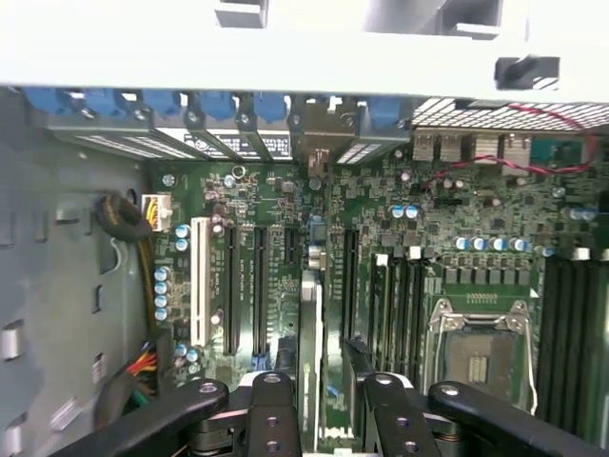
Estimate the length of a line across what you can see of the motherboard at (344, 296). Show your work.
True size ≈ 27.4 cm
Opposite edges: (156, 313), (545, 279)
Size in the image = √((545 − 156)² + (313 − 279)²) = 390 px
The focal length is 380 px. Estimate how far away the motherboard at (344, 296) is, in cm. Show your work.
Distance = focal length × true size / size in the image = 380 × 27.4 / 390 = 26.7 cm
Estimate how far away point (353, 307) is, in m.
0.262
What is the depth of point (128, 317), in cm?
23.8
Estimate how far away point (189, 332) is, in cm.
25.9
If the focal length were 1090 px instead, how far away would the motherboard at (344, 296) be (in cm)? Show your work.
Distance = focal length × true size / size in the image = 1090 × 27.4 / 390 = 76.6 cm
